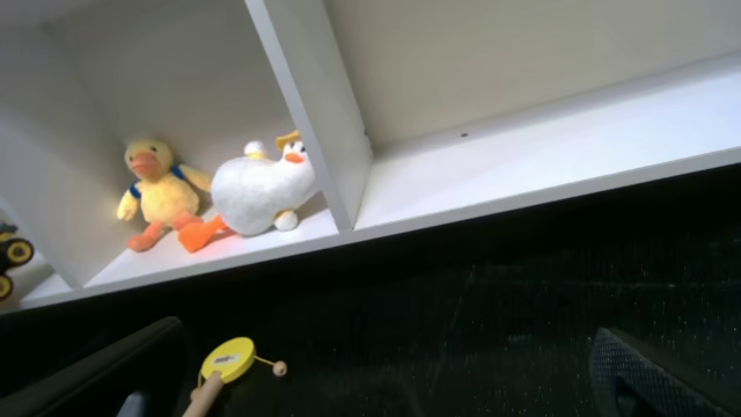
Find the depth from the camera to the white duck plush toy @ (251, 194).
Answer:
About 13.5 inches
